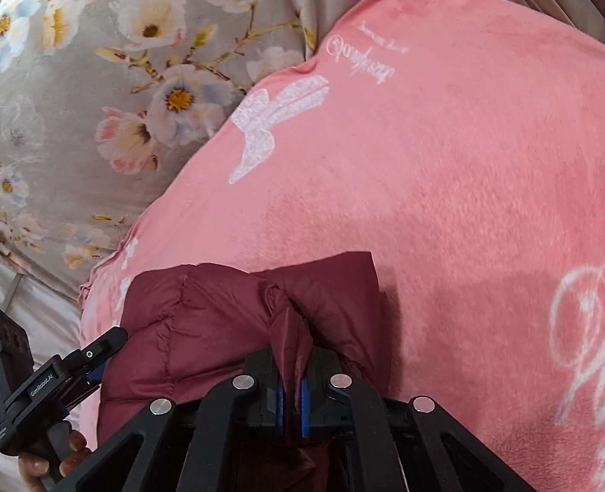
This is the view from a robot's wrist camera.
### How far from the camera would you say the pink blanket at (440, 168) is in centimetres? Round it.
about 17 cm

### Work out how far pixel (252, 194) is from the camera's viewpoint. Answer in centimetres. Round it.
about 35 cm

### From this vantage point, how far off is pixel (462, 143) in centimetres? Round it.
about 17 cm

### Can you measure pixel (183, 112) to the pink blanket at (440, 168) in centimetres? Round it.
about 58 cm

### Give the depth of pixel (186, 159) relative to the camera. Answer in centimetres. Round it.
about 64 cm

### How far apart, point to point, are pixel (206, 231) and pixel (243, 78) in centimetres? Round it.
about 38 cm

### So how far is pixel (462, 143) from pixel (195, 371) in centimetres? Round it.
about 23 cm

